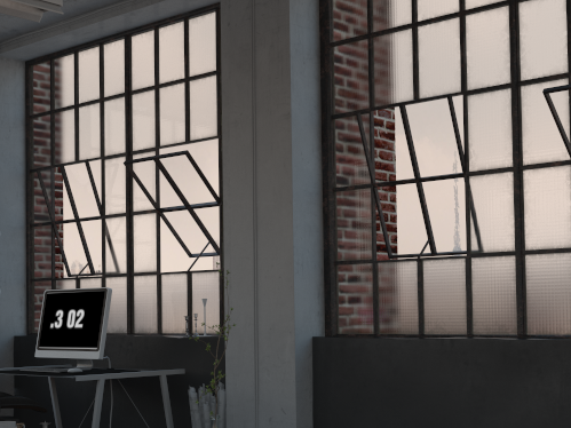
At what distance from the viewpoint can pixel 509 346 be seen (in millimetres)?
5310

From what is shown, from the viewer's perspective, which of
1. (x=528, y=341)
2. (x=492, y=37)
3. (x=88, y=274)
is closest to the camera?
(x=528, y=341)

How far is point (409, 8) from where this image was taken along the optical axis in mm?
6047

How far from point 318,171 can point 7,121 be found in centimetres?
313

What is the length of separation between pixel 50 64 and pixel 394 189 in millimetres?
3475

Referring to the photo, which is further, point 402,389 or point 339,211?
point 339,211

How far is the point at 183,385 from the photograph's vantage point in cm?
678

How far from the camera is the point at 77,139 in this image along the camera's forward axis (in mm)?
7905

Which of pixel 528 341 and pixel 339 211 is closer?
pixel 528 341

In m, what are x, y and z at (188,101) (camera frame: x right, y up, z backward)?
(-0.69, 0.79, -7.15)

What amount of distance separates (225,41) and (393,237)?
164 centimetres

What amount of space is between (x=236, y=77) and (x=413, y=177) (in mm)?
1330

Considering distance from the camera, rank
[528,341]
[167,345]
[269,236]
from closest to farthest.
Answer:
[528,341], [269,236], [167,345]

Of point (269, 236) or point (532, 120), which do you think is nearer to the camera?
point (532, 120)

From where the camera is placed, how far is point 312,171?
626 cm

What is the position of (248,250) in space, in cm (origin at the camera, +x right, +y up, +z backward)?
(-23, -22, -627)

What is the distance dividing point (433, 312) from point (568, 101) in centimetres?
141

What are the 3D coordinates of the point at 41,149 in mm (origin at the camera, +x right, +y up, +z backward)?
(-1989, 530, -8199)

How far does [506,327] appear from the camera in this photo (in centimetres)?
551

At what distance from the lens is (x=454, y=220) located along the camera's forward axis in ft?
19.2

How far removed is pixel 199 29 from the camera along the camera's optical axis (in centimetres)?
713

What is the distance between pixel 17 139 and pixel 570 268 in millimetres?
4761

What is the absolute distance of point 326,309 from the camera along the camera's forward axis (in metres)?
6.23
